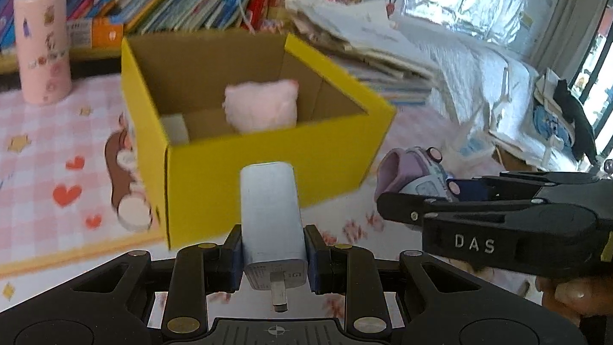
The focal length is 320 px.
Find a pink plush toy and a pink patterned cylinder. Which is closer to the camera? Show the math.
Pink plush toy: at (254, 108), depth: about 37.3 cm
Pink patterned cylinder: at (41, 34), depth: about 31.5 cm
Depths: 31.5 < 37.3
Closer to the camera: pink patterned cylinder
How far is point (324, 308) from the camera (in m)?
0.254
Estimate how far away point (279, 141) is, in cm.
24.7
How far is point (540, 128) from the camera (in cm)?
193.9
